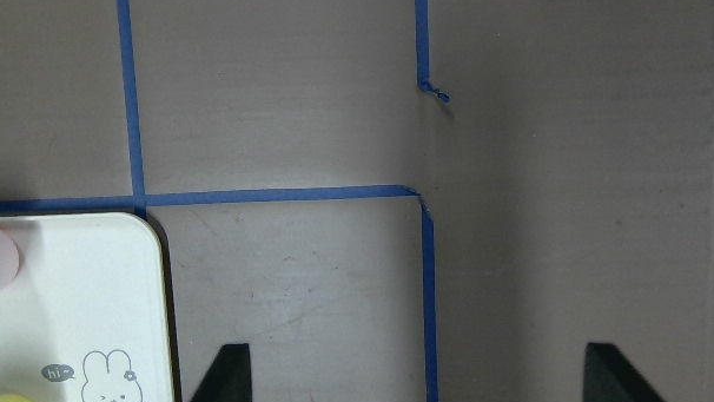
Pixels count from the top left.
Where in the image do you see a rabbit drawing, and how far from the camera (in cm)? Don't guess: give none if it isn't shown. -> (106, 391), 47 cm
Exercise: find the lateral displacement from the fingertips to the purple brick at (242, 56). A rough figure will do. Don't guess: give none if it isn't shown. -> none
